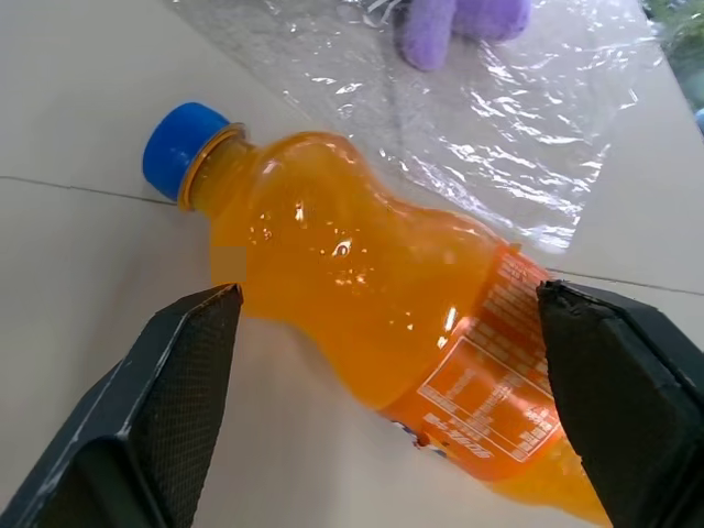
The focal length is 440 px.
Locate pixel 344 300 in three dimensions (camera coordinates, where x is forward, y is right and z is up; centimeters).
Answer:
(10.5, 0.0, -0.9)

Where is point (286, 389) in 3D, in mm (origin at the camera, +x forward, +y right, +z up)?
(122, -17, -35)

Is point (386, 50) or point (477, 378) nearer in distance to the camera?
point (477, 378)

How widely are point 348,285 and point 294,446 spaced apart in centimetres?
5.0

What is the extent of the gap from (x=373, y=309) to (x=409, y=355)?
0.044 feet

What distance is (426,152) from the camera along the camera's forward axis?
0.579 ft

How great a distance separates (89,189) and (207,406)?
8.4cm

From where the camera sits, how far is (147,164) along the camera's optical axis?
114mm

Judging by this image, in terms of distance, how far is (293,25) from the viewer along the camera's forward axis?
17.0cm

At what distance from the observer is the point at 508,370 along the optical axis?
97mm

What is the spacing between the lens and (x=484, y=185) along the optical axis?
181mm

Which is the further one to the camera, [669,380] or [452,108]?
[452,108]

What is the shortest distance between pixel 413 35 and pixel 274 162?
12.2 cm

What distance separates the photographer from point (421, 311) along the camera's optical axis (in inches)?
3.93

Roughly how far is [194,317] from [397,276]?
0.046 m

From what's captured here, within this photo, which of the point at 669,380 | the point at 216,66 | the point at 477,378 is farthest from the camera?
the point at 216,66

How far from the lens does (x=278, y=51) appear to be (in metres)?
0.164

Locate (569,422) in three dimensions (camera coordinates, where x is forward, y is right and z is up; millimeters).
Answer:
(83, 43, -30)

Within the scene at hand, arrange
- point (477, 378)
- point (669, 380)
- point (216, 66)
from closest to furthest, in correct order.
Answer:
1. point (669, 380)
2. point (477, 378)
3. point (216, 66)

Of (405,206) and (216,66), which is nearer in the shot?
(405,206)

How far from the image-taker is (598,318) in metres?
0.074

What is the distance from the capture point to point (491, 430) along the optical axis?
0.102m
